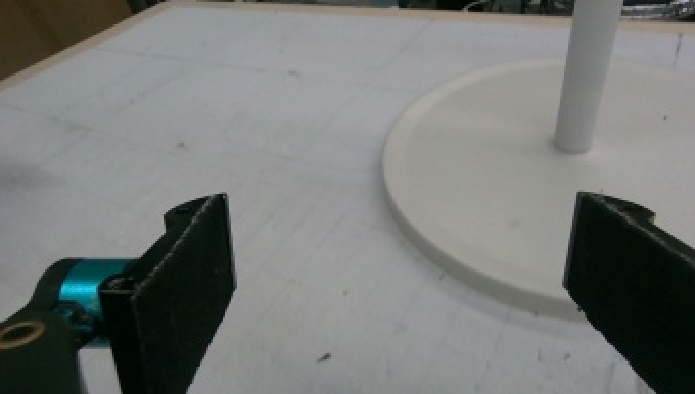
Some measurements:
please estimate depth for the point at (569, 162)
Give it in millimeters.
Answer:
228 millimetres.
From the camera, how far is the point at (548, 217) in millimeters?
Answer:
203 millimetres.
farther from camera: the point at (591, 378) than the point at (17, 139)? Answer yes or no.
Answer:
No.
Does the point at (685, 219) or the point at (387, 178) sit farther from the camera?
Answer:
The point at (387, 178).
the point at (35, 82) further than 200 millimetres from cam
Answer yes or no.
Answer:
Yes.
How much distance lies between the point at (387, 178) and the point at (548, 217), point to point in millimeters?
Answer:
83 millimetres.
